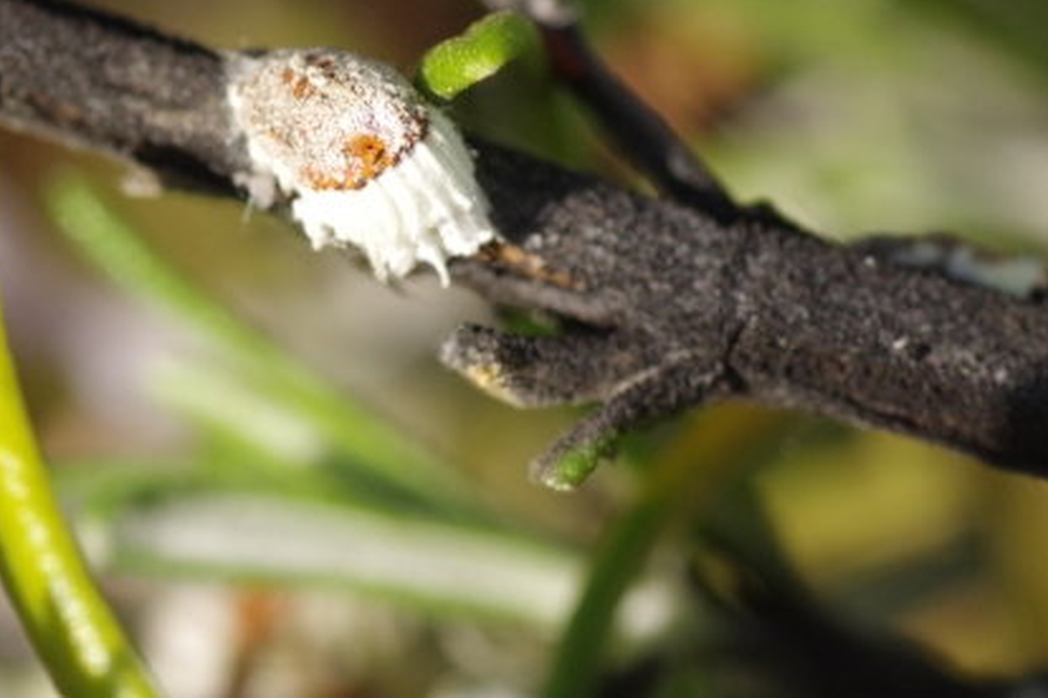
- How far does the small side twig at x=575, y=61 sit from the green needle leaf at x=259, y=362?
- roughly 18 millimetres
- Distance of the point at x=363, y=228 from the lens?
- roughly 56 millimetres
- What's the camera depth reading for the green leaf tip at x=477, y=54?
- roughly 54 millimetres
